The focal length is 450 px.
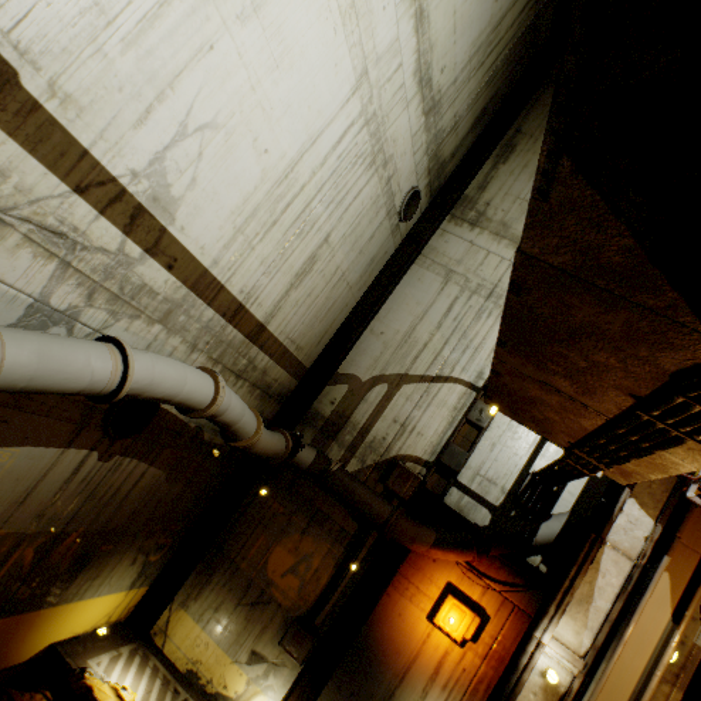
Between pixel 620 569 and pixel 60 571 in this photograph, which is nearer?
pixel 620 569

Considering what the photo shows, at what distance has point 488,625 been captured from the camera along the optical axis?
793 cm

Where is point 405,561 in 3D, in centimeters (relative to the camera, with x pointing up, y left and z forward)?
(-402, -105, 859)

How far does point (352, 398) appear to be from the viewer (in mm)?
9935

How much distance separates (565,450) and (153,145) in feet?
19.8

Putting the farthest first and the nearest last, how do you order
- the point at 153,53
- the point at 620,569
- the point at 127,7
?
1. the point at 620,569
2. the point at 153,53
3. the point at 127,7

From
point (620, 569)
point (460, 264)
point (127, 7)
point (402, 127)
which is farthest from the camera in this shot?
point (460, 264)

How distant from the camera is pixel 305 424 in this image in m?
9.96

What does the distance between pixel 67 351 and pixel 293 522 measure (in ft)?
21.9

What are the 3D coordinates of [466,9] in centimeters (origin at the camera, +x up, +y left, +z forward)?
(600, -204, 802)

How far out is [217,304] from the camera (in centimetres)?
666

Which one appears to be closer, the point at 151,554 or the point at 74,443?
the point at 74,443

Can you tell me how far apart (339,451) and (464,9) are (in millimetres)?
8579

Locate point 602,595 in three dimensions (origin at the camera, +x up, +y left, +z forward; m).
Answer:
(-3.08, -3.17, 5.60)

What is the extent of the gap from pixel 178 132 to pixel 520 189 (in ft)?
27.9

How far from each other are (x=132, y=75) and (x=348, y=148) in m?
3.74

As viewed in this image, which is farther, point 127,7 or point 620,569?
point 620,569

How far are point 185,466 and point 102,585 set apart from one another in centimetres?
242

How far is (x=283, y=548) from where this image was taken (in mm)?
9175

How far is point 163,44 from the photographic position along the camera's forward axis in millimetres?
4270

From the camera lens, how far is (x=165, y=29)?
4.21m

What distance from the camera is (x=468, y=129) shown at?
10679 millimetres

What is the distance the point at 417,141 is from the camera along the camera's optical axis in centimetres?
899
